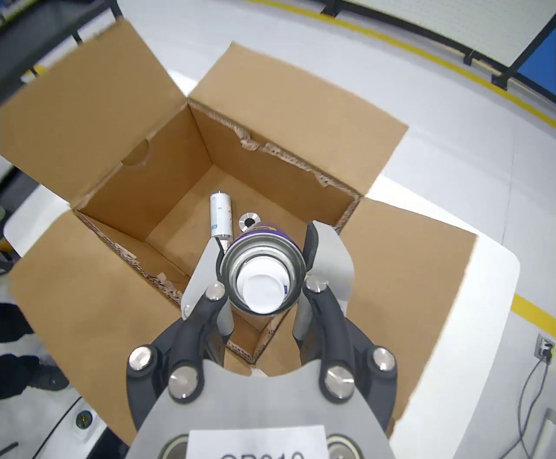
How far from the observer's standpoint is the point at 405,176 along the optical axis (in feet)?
3.792

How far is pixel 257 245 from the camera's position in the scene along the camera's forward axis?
0.096m

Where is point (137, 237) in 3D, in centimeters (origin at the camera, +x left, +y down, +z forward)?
(24.3, 2.0, 38.6)

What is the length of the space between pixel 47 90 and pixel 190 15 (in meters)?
2.318

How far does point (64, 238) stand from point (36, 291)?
0.212 feet

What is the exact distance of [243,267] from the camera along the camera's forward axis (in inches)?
3.62

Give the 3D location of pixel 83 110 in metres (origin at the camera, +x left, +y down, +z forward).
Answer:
(0.230, -0.144, 0.245)

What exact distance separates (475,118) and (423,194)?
0.822 metres

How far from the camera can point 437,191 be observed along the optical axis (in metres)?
1.125

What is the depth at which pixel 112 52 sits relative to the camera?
0.247 m

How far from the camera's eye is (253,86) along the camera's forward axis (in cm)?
30.3

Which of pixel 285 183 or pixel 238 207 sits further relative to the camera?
pixel 238 207

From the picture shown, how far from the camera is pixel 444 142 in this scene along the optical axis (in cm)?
123.3

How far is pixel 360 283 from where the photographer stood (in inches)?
8.20

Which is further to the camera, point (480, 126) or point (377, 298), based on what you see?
point (480, 126)

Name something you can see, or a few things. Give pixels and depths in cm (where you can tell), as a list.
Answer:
- purple spray can (263, 265): 9.0 cm
- bottle (221, 213): 37.7 cm
- cylinder (248, 219)

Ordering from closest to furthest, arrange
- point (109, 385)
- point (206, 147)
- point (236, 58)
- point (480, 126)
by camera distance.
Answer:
point (109, 385), point (236, 58), point (206, 147), point (480, 126)

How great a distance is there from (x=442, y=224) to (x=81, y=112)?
17.26 inches
